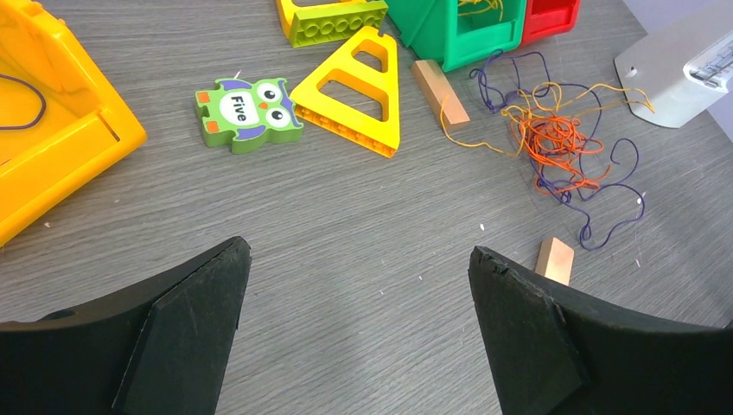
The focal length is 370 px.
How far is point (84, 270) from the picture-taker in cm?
21.2

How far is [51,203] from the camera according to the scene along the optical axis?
0.195 metres

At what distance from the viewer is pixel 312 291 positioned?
0.252 meters

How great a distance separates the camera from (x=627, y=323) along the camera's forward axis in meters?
0.068

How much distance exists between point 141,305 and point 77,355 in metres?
0.021

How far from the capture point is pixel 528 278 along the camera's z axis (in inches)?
4.04

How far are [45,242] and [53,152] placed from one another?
0.056 meters

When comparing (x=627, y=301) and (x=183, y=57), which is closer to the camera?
(x=183, y=57)

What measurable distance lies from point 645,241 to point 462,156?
0.747 feet

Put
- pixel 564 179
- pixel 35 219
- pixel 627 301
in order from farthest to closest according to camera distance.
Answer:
pixel 564 179 → pixel 627 301 → pixel 35 219

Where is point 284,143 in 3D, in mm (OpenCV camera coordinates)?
(-64, -51, 290)

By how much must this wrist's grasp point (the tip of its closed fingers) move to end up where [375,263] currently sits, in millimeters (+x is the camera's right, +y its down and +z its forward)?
(10, 22, 127)

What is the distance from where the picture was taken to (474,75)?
1.328 feet

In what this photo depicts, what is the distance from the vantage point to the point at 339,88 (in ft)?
1.084

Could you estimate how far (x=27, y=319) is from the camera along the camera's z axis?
0.195 metres

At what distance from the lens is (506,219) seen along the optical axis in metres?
0.337

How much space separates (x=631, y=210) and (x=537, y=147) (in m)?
0.136

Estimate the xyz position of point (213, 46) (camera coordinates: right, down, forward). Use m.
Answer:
(-0.125, -0.132, 0.303)

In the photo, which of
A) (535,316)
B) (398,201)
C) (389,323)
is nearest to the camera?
(535,316)

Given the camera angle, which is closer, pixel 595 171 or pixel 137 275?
pixel 137 275

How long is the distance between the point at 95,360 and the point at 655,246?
1.598ft

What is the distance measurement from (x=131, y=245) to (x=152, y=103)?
0.106 meters

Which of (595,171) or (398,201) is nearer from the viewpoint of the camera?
(398,201)

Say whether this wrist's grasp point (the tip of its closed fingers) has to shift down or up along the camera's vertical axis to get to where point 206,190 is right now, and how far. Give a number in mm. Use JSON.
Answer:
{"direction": "up", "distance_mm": 30}

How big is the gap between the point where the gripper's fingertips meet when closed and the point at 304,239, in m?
0.122

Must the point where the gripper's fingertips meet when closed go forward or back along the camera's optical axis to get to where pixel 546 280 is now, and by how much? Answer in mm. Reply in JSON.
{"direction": "back", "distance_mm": 45}

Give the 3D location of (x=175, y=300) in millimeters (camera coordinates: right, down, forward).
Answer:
(-47, 23, 91)
